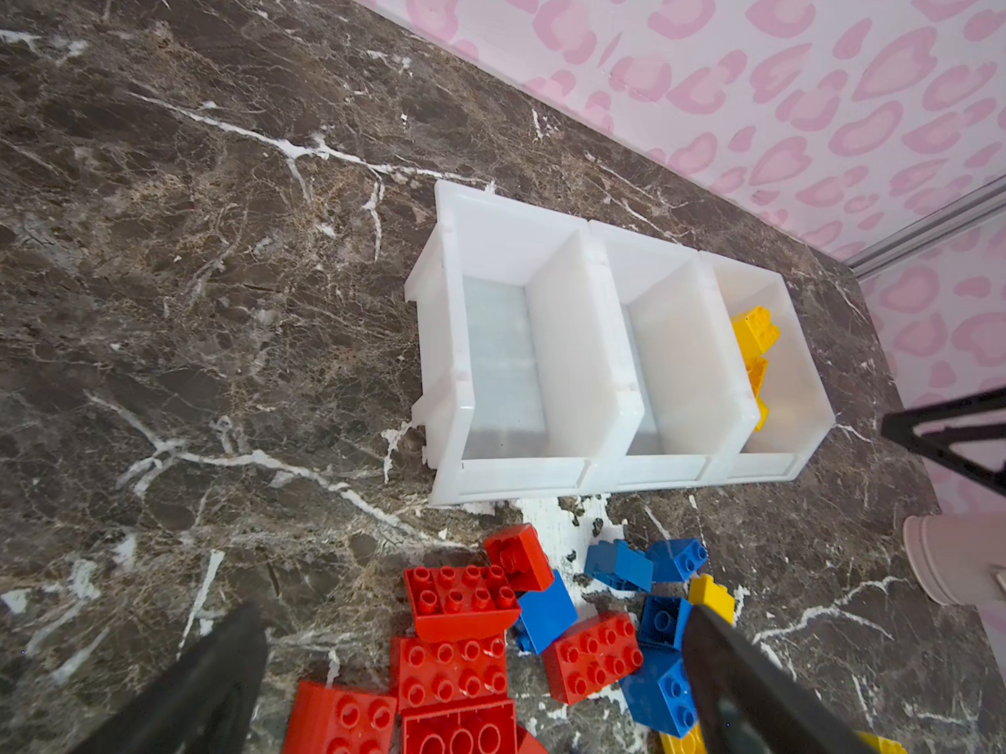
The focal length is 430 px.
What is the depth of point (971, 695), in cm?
46.6
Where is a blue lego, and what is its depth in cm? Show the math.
Pixel: (616, 565)
Edges: (585, 562), (652, 567)
Apparent size = √((652 − 585)² + (567 − 562)²) = 67 px
Actual size ≈ 4.5 cm
Depth = focal length × actual size ÷ apparent size = 430 × 4.5 ÷ 67 = 28.9 cm
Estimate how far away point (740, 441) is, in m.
0.336
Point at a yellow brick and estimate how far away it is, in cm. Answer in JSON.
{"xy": [714, 592], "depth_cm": 33.7}
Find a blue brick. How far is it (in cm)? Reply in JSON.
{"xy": [654, 689], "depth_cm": 27.2}
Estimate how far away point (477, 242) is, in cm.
30.8
